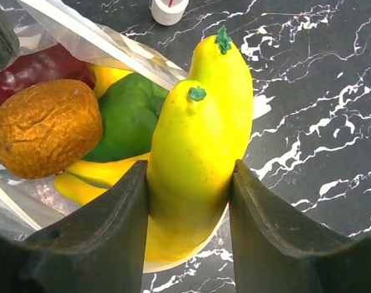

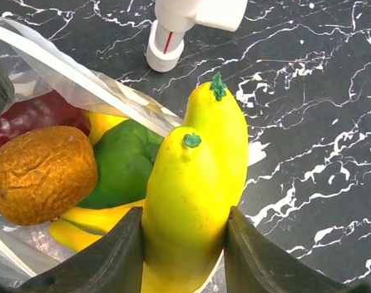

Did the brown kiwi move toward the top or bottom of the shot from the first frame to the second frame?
bottom

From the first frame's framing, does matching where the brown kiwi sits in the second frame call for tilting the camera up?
yes

